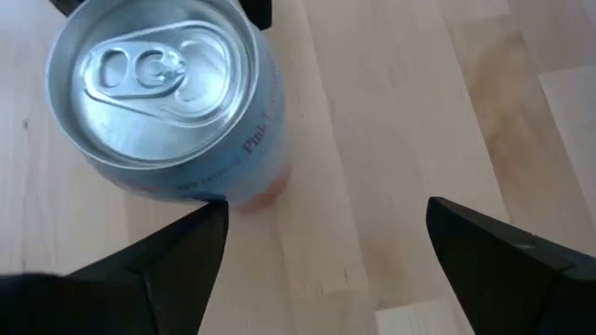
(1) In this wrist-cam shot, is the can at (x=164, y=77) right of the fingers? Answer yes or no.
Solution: No.
